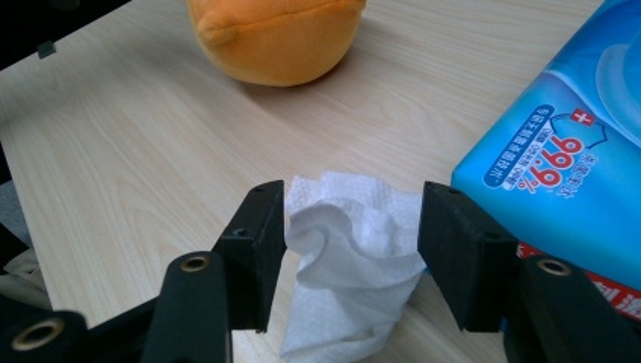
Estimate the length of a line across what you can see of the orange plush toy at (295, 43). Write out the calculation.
Real span ≈ 10.6 cm
Endpoints: (198, 43), (351, 43)
Span in the image = 351 - 198 = 153 px
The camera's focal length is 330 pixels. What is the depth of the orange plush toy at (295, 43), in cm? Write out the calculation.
Distance from the camera = focal length × real span / span in the image = 330 × 10.6 / 153 = 22.9 cm
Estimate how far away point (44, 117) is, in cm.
34.0
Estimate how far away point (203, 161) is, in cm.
24.4
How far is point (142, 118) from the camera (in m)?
0.296
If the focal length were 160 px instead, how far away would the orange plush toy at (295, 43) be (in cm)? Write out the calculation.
Distance from the camera = focal length × real span / span in the image = 160 × 10.6 / 153 = 11.1 cm
